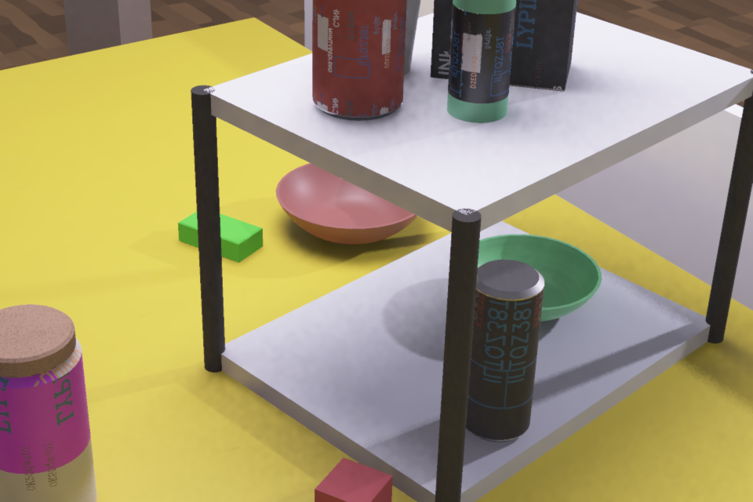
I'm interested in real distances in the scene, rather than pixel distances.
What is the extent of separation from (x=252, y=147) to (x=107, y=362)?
1.412 feet

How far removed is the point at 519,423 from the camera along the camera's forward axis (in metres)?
0.993

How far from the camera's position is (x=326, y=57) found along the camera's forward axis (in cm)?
92.1

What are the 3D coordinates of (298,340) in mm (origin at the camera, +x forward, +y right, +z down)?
(1112, -66, 76)

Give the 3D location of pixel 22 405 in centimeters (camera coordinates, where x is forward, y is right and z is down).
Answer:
(85.8, -23.0, 10.1)

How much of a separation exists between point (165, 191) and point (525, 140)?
0.559 meters

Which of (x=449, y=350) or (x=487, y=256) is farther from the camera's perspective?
(x=487, y=256)

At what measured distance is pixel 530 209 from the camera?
136.1 centimetres

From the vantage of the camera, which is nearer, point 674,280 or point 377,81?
point 377,81

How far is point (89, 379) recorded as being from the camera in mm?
1086

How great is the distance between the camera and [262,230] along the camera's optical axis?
1270 mm

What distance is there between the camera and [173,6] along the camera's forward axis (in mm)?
3854

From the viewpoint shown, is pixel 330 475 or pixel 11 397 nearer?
pixel 11 397

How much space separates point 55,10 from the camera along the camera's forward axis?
380.2 cm

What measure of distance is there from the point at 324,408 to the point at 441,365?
0.113m

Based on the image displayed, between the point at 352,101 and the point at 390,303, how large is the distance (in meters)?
0.283

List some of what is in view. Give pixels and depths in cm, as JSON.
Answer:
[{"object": "bowl", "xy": [338, 208], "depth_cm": 134.5}, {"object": "can", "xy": [503, 349], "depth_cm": 95.3}]

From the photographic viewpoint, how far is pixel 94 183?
1387 millimetres
